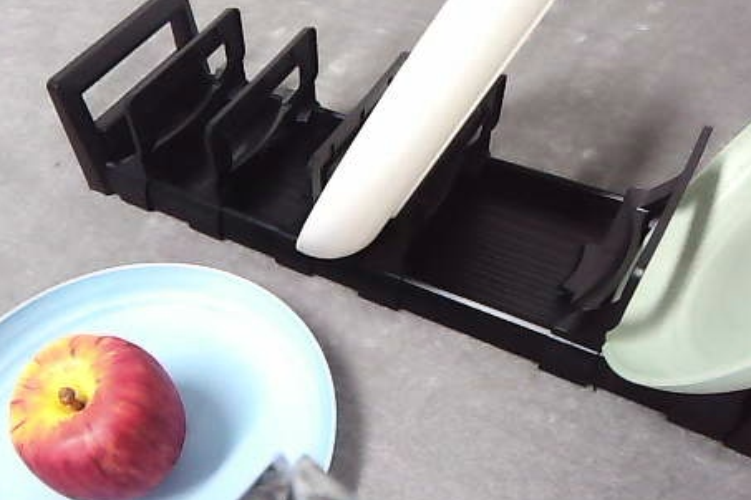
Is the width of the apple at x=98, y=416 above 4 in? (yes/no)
No.
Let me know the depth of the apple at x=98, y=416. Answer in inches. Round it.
12 in.
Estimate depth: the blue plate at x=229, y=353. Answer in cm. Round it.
38 cm.
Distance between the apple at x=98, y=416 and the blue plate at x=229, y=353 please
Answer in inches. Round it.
4 in.
